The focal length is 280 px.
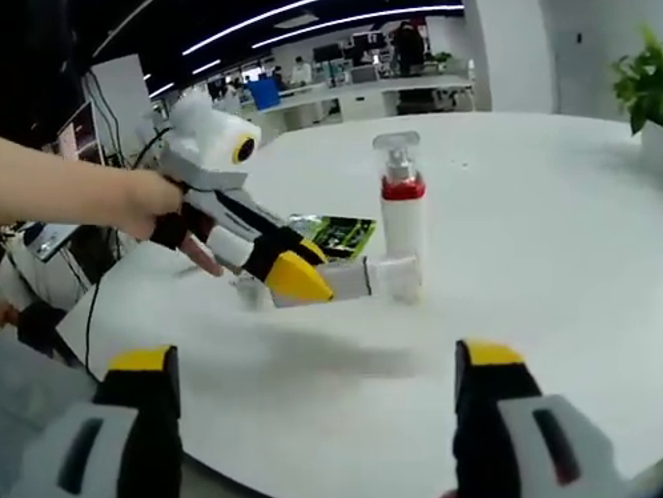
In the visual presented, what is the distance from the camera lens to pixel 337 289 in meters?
0.206

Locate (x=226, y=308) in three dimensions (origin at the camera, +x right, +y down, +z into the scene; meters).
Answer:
(-0.131, 0.077, 0.332)

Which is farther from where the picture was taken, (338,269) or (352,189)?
(352,189)

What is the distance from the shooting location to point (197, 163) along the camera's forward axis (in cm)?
17.8

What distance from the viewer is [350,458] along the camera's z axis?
0.546 ft

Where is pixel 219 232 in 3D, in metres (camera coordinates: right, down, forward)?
(-0.078, -0.011, 0.183)

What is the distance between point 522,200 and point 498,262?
0.553 feet

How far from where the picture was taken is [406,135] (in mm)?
213

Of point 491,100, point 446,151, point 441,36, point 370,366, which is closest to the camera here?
point 370,366

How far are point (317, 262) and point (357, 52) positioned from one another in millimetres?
4990

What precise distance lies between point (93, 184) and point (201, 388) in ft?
0.714

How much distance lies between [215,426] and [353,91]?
2.711 meters

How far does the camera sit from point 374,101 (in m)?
2.117

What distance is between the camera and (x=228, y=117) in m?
0.184

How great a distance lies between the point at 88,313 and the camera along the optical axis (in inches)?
14.20

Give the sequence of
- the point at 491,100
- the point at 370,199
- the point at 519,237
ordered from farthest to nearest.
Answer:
the point at 491,100 → the point at 370,199 → the point at 519,237

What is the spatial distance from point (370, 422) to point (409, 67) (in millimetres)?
3909

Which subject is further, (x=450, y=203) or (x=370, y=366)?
(x=450, y=203)

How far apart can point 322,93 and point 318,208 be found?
2.640 meters

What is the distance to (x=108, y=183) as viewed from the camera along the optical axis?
0.562 feet

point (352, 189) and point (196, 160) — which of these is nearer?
point (196, 160)

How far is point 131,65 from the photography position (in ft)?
9.799

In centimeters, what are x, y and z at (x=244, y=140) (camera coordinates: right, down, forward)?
(-6.9, -8.5, 20.2)
